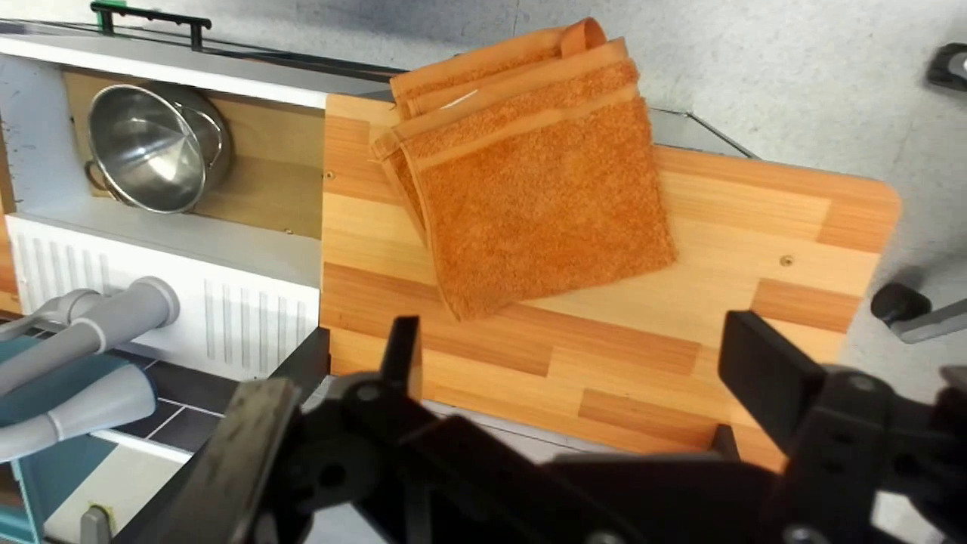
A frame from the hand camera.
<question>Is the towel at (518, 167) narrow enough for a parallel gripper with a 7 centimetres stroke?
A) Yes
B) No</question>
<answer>B</answer>
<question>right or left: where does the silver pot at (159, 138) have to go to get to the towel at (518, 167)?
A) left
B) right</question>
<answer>B</answer>
